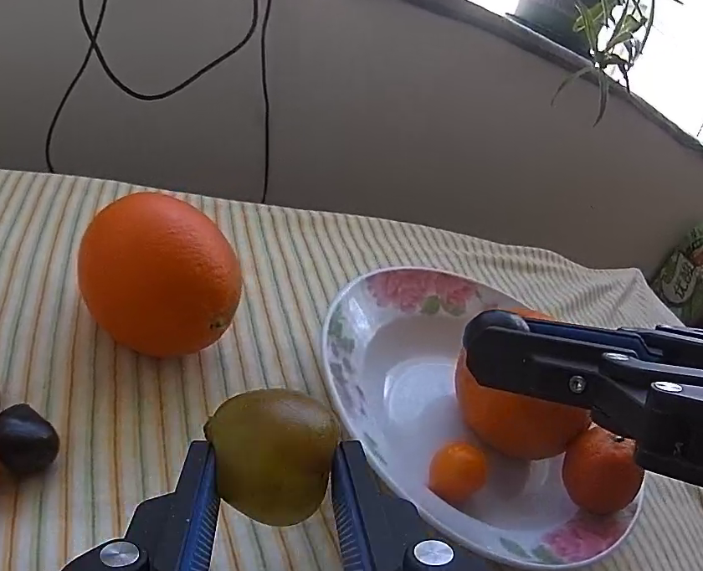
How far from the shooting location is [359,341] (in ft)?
0.755

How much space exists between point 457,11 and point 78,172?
0.426 m

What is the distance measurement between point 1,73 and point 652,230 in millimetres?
936

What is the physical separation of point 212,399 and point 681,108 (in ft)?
6.602

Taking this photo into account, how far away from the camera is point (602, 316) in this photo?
40.7 centimetres

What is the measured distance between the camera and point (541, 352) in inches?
5.37

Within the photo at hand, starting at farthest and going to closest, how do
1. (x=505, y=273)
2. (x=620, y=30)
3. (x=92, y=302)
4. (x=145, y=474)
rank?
(x=620, y=30) > (x=505, y=273) > (x=92, y=302) > (x=145, y=474)

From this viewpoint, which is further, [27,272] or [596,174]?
[596,174]

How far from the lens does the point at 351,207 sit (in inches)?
23.51

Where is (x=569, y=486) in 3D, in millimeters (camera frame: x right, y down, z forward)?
(94, 80, 190)

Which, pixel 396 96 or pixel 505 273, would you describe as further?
pixel 396 96

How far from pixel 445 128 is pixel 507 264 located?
225mm

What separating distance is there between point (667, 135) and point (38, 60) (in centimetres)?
81.6

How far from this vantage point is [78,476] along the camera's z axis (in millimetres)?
150

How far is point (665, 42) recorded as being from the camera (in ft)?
4.493

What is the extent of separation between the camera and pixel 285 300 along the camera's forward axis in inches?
10.68

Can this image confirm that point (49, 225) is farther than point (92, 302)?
Yes

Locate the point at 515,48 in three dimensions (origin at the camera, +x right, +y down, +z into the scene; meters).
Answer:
(0.194, -0.269, 0.524)

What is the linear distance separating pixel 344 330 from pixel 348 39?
0.361m

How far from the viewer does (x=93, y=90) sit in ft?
1.371

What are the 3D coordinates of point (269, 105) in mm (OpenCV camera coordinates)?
(-78, -182, 492)

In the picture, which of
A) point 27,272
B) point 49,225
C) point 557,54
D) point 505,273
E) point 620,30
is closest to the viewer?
point 27,272

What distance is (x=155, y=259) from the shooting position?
17.8 centimetres
